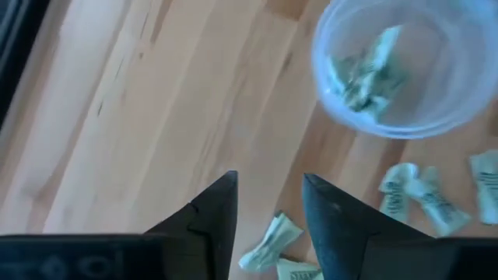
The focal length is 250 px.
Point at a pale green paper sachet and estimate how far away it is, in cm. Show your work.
Location: (448, 217)
Edges: (419, 178), (458, 229)
Size in the image = sqrt((458 - 419)^2 + (229 - 178)^2) = 64 px
Physical size: about 5.2 cm
Distance from the camera = focal length * physical size / size in the image = 250 * 5.2 / 64 = 20.3 cm
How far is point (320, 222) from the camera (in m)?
0.087
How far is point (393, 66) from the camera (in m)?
0.231
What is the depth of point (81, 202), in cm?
27.5
